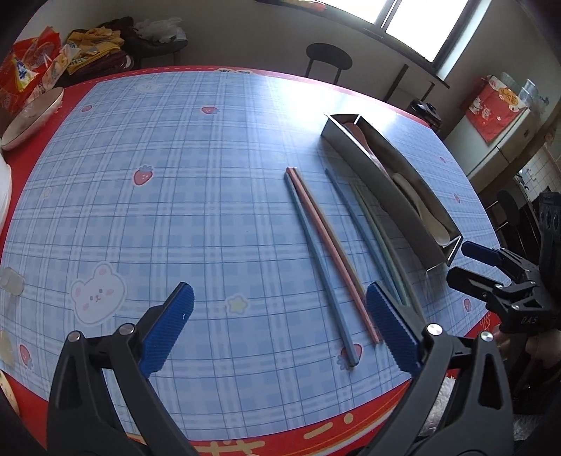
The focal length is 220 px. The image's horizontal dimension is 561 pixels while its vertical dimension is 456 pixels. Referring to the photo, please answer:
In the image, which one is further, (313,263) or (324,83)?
(324,83)

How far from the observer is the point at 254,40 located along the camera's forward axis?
32.36 inches

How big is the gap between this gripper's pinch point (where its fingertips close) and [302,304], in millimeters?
72

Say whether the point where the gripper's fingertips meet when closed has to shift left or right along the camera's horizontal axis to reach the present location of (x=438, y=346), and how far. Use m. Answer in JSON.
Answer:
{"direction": "right", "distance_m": 0.055}

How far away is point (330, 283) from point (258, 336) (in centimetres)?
8.5

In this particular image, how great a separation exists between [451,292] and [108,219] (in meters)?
0.46

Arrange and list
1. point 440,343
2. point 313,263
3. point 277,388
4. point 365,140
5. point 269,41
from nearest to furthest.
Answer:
point 440,343, point 277,388, point 313,263, point 365,140, point 269,41

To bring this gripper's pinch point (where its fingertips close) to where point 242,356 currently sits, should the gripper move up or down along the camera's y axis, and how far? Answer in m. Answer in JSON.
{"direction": "down", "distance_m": 0.073}

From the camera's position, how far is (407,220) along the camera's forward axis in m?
0.26

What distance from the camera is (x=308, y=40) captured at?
85.8 cm

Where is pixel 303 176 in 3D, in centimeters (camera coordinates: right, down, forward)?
(2.8, -6.1, 27.1)

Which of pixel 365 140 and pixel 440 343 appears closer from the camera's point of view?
pixel 440 343

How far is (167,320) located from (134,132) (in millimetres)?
284

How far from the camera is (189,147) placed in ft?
0.81

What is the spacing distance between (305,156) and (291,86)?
250 millimetres

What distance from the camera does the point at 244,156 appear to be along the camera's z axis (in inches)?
10.35

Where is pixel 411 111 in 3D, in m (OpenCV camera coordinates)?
(0.864, -0.755, 1.113)

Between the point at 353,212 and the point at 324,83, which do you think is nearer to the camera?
the point at 353,212

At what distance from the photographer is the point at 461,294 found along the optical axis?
0.25 metres

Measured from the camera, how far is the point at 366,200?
28.3cm

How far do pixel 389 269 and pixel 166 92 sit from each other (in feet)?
1.50

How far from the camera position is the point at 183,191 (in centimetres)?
21.4

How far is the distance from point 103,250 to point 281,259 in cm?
17.8

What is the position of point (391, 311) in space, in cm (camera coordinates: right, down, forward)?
(4.7, 3.7, 8.0)

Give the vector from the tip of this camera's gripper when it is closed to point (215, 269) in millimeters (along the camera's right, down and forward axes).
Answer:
(-58, 5, 53)

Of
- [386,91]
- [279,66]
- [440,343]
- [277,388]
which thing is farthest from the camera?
[386,91]

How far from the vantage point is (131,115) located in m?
0.25
